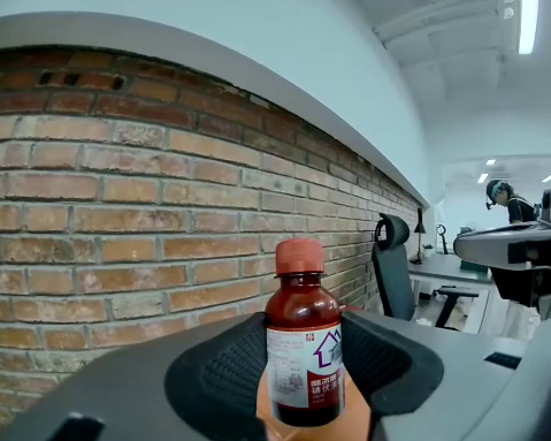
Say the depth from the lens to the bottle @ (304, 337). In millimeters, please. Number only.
75
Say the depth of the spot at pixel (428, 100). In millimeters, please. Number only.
1702
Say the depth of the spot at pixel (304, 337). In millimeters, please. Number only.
75
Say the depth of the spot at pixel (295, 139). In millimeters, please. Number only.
538
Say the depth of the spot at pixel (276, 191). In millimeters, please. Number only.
496
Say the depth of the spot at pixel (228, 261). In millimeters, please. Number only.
409
